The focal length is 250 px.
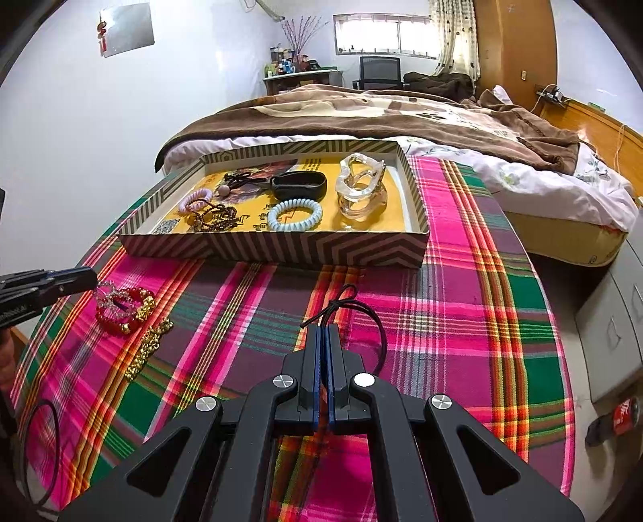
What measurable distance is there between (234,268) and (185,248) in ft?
0.182

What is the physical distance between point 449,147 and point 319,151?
40.5 cm

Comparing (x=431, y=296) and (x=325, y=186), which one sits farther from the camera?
(x=325, y=186)

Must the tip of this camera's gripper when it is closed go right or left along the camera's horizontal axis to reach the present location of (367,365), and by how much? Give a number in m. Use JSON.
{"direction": "right", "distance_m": 0.027}

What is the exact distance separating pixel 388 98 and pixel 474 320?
160.7cm

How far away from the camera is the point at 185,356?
0.148 m

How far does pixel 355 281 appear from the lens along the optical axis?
0.602 feet

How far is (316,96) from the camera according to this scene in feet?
3.452

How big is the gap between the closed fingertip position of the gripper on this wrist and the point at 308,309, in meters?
0.043

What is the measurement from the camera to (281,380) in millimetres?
73

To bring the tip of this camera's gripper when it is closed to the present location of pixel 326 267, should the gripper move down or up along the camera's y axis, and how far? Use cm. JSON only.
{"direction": "up", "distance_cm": 3.8}

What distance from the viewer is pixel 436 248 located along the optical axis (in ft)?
0.658

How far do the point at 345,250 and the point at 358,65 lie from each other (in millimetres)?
2878

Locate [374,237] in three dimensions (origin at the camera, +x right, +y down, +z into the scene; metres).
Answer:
(0.038, -0.023, 0.169)

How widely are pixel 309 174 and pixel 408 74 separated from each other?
2.405m

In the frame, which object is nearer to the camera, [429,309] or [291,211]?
[429,309]

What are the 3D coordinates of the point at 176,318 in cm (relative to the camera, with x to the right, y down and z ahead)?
(-11.5, 3.9, 17.3)

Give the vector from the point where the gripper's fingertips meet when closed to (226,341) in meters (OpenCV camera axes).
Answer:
(-0.065, 0.013, 0.027)

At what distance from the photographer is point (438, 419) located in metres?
0.053

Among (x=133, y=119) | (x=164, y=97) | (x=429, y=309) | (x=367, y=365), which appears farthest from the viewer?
(x=164, y=97)

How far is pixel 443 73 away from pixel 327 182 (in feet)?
8.545

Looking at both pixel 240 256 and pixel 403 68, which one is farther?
pixel 403 68

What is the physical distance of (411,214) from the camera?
22.4 cm

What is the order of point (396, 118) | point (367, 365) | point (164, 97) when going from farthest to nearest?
point (164, 97) → point (396, 118) → point (367, 365)

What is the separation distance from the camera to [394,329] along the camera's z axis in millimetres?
152

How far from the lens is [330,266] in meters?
0.197

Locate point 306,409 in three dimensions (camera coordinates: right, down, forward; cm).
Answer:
(-0.4, 4.1, 6.5)
